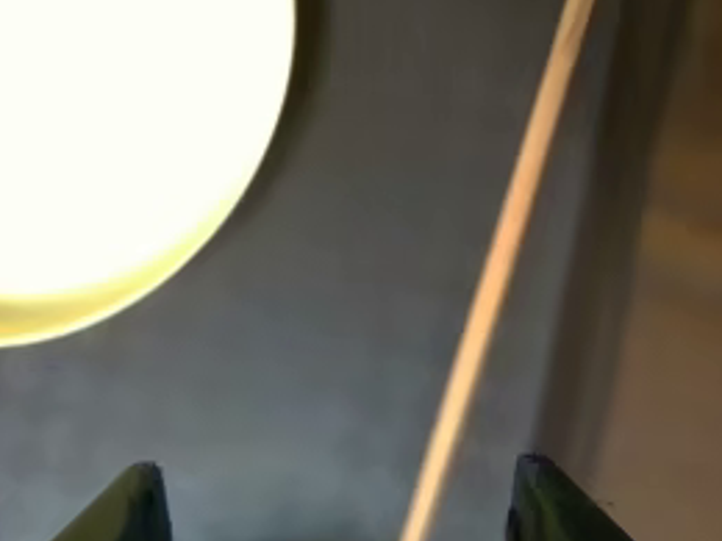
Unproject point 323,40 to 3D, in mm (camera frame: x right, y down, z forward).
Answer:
(-12, -71, 272)

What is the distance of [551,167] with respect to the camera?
0.263 meters

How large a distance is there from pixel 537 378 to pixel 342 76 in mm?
106

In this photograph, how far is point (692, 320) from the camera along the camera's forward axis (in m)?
0.263

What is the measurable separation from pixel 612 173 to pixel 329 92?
87 mm

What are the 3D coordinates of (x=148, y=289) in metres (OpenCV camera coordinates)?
(-0.061, 0.005, 0.257)

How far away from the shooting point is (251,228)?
10.73 inches

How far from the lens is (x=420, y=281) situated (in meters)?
0.267

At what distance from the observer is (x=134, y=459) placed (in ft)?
0.899

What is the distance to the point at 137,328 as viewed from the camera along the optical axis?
276 mm

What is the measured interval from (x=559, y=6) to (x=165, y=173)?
129 millimetres

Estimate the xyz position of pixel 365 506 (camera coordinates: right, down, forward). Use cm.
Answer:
(0.1, 6.8, 26.6)

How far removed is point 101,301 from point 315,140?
3.15 inches

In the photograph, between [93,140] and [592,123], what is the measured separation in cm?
15.2

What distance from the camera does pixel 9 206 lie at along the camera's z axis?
0.279 m

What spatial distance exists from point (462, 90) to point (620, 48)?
4.7 cm

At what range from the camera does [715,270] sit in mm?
263

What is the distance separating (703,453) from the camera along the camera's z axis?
26.2 cm
